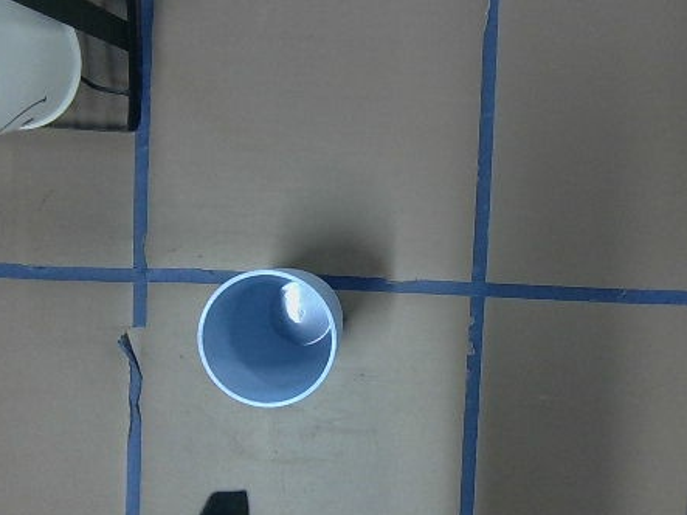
If I'm looking through this camera, how far away is the spot at (649, 357)? [centimeters]
Answer:
49.0
Is the spot at (605, 303) nearer than 80 centimeters to the camera or not? Yes or no?
Answer:
yes
How far does the camera sit from the spot at (369, 338)? [centimeters]
Answer:
51.5
From this vantage point, how far off is the spot at (450, 224)? [centimeters]
Answer:
50.2
